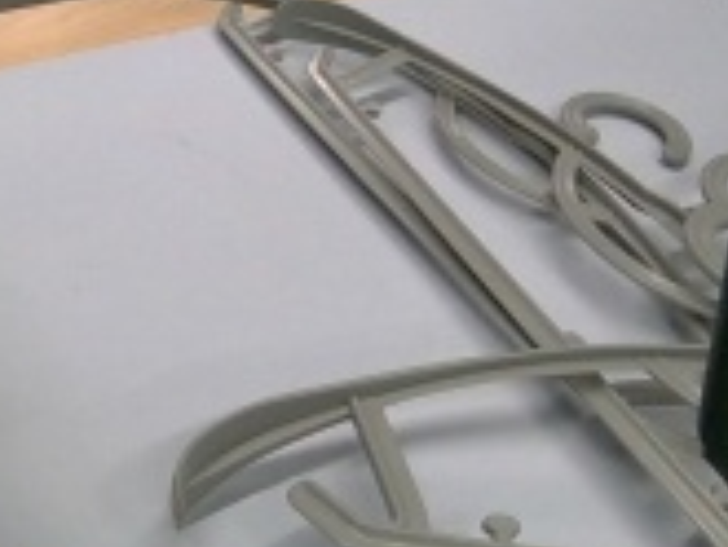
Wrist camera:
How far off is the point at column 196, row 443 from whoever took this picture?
approximately 29.6cm
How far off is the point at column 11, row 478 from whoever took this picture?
approximately 28.3cm
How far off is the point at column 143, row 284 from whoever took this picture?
approximately 35.9cm
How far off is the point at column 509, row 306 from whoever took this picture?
approximately 37.5cm
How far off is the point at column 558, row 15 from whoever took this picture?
approximately 60.8cm
